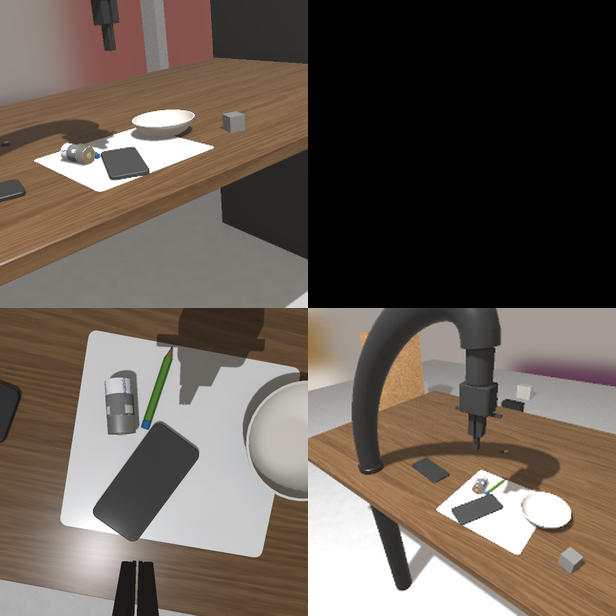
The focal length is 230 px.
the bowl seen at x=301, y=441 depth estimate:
29.9 cm
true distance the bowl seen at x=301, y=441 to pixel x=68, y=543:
32.4 cm
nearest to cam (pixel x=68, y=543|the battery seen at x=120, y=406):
the battery seen at x=120, y=406
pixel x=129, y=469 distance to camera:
28.8 cm
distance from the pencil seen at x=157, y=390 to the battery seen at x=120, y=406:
5.4 cm
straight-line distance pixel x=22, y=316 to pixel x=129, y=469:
22.7 cm
